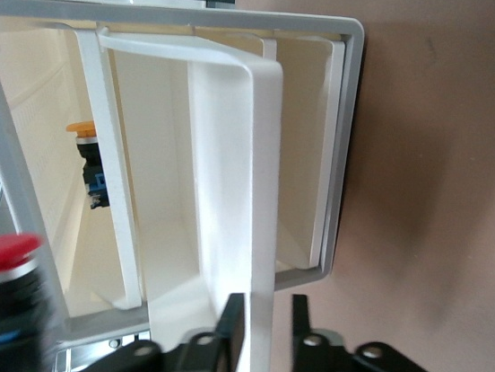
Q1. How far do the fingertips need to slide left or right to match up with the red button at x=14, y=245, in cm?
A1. Left by 19.6 centimeters.

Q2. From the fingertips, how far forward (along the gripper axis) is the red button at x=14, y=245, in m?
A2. Approximately 0.097 meters.

